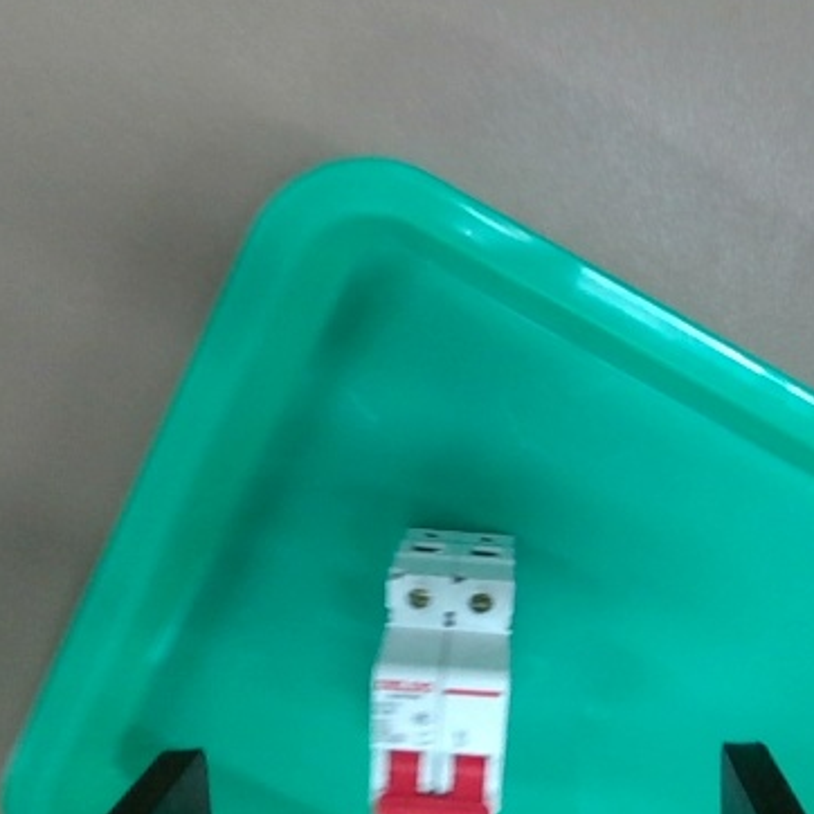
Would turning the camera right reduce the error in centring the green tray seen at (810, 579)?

Yes.

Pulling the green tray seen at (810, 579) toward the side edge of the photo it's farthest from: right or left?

Left.

